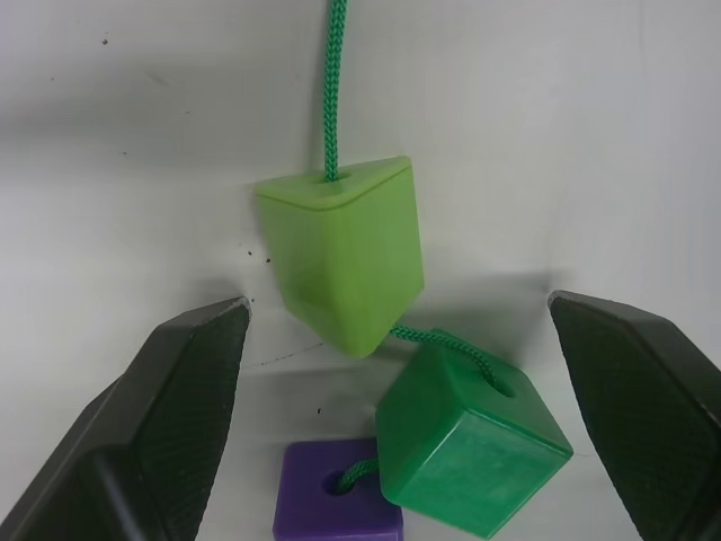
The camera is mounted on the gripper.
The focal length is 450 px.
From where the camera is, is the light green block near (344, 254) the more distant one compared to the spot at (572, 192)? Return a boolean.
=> false
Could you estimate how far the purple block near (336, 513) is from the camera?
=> 102 mm
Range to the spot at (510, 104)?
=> 92 mm
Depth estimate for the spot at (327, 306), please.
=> 83 mm
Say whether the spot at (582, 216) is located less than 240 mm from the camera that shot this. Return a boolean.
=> true
